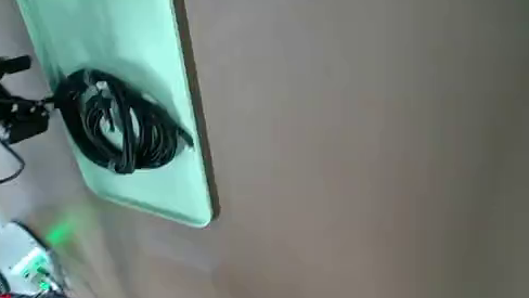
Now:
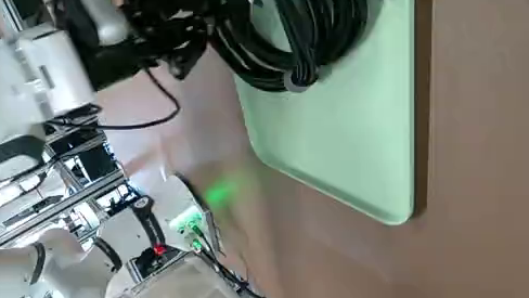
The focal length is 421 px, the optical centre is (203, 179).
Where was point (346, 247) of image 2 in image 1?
[175, 254]
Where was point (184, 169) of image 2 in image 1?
[22, 215]
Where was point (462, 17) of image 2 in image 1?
[216, 87]
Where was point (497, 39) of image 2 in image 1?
[236, 100]
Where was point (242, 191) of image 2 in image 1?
[82, 225]
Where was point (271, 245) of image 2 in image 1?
[115, 268]
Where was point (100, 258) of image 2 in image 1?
out of view
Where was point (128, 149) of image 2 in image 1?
out of view
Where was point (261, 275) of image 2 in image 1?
out of view
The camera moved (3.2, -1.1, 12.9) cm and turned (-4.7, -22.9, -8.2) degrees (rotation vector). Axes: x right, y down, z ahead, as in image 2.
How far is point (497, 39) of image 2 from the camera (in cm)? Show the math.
Same point in image 1: (236, 100)
Lens distortion: small
With the camera's turn undone = (236, 100) rotated by (4.7, 22.9, 8.2) degrees = (439, 70)
Disparity in x = 439 - 497 = -58 px
Pixels from centre = 439 - 203 = 236 px
Depth = (focal length * move right - pixels from centre * move ahead) / disparity = (421 * 3.2 - 236 * 12.9) / (-58) = (1347.2 - 3044.4) / (-58) = -1697.2 / (-58) = 29.3 cm
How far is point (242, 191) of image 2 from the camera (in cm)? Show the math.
Same point in image 1: (82, 225)
Lens distortion: small
With the camera's turn undone = (82, 225) rotated by (4.7, 22.9, 8.2) degrees = (251, 184)
Disparity in x = 251 - 242 = 9 px, too small to triangulate
Depth by eye: about 78.7 cm
